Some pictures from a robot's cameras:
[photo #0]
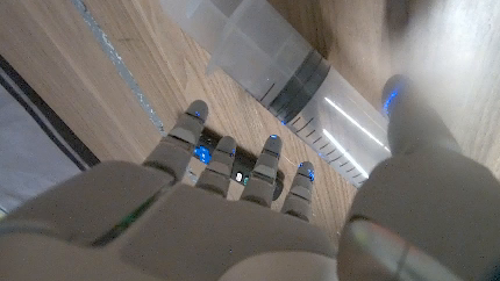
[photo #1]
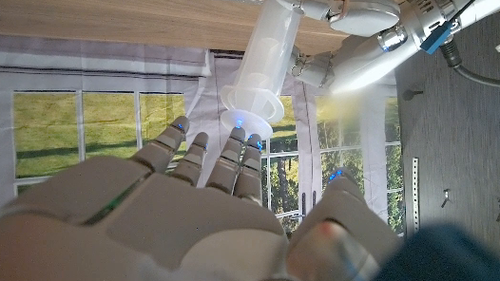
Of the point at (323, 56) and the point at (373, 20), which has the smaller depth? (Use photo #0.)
The point at (373, 20).
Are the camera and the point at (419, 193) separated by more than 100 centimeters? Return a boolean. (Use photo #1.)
True
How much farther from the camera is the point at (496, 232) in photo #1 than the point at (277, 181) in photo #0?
112.4 centimeters.
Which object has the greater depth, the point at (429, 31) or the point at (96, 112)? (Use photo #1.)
The point at (96, 112).
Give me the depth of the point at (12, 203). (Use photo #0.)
46.4 centimeters.
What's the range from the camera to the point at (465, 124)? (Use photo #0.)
14.8 centimeters.
